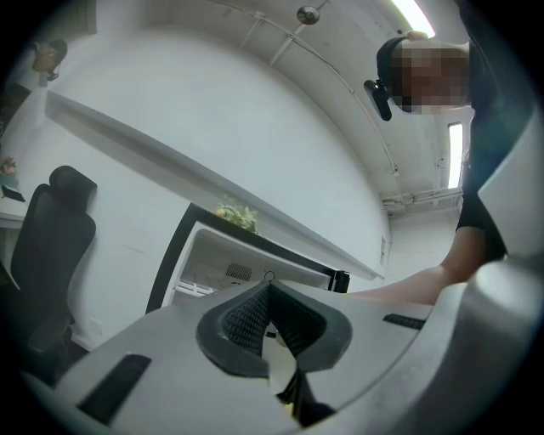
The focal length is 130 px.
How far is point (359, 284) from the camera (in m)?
1.479
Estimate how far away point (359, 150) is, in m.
1.564
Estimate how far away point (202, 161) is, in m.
0.539
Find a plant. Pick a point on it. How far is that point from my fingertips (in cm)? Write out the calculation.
Where the fingertips would meet: pixel (280, 275), depth ≈ 11.0 cm
Plant: pixel (236, 213), depth ≈ 40.2 cm
Forward = object depth - fingertip depth = 40.2 - 11.0 = 29.2 cm
Right of the fingertips ≈ -11.9 cm
Down from the fingertips ≈ -6.3 cm
Distance = √(forward² + right² + down²) = √(29.2² + (-11.9)² + (-6.3)²) = 32.2 cm
